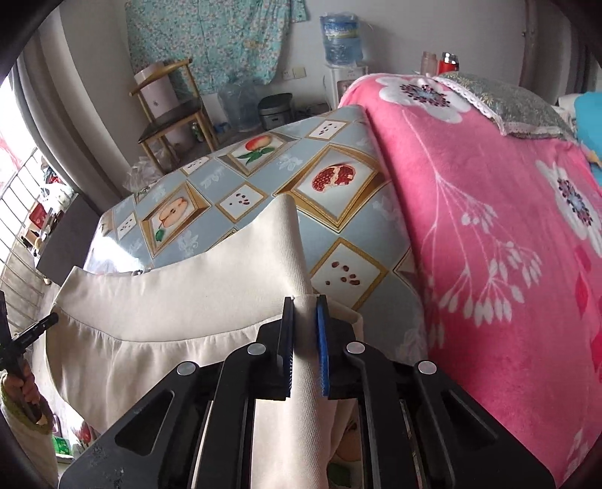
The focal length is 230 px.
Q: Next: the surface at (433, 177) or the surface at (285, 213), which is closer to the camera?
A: surface at (285, 213)
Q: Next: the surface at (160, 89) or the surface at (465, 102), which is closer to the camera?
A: surface at (465, 102)
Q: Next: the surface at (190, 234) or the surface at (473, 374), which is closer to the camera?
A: surface at (473, 374)
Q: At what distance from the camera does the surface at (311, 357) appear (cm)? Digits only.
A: 10.4
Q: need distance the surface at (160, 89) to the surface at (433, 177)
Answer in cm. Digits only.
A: 182.8
